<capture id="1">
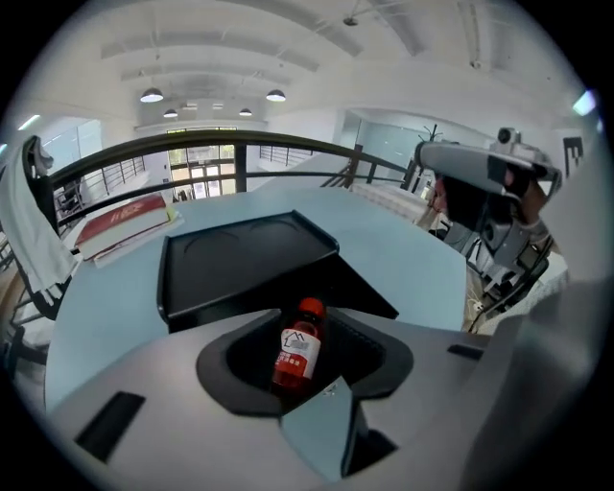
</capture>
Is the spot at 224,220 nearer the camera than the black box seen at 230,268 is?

No.

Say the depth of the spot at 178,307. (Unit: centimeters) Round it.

Roughly 11 centimetres.

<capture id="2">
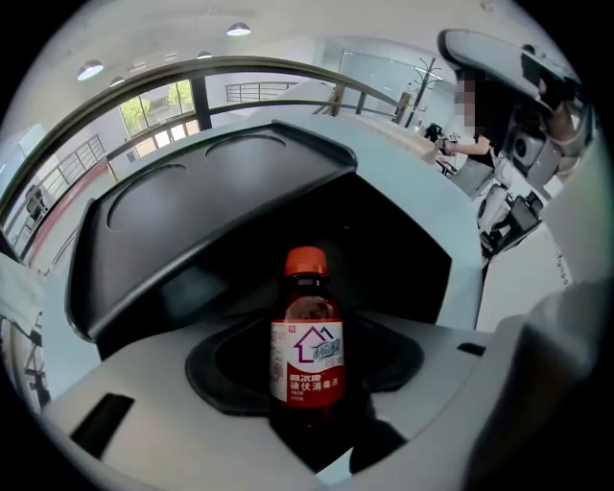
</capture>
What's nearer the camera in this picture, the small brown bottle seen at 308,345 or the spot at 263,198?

The small brown bottle seen at 308,345.

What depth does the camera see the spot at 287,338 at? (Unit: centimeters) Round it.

Roughly 7 centimetres.

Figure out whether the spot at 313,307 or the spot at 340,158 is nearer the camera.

The spot at 313,307.

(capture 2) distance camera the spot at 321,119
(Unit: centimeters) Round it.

Roughly 53 centimetres.

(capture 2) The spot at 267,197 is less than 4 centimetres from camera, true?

No.

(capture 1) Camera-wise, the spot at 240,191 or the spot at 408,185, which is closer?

The spot at 240,191.

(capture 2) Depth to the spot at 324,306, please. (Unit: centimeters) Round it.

Roughly 8 centimetres.

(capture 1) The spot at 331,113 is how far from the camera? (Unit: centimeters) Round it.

Roughly 329 centimetres.

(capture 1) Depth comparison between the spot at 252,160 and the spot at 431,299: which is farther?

The spot at 252,160.

